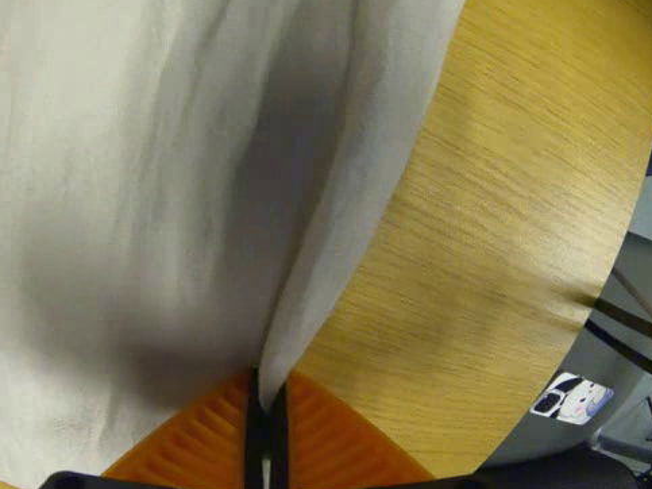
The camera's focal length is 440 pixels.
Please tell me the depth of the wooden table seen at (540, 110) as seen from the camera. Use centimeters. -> 12.4 cm
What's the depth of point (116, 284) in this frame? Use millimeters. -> 119 mm
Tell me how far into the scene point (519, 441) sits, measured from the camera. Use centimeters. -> 48.6 cm
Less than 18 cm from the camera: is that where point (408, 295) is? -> yes
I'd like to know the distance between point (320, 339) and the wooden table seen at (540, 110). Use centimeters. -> 11.0 cm
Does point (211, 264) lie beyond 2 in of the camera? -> yes
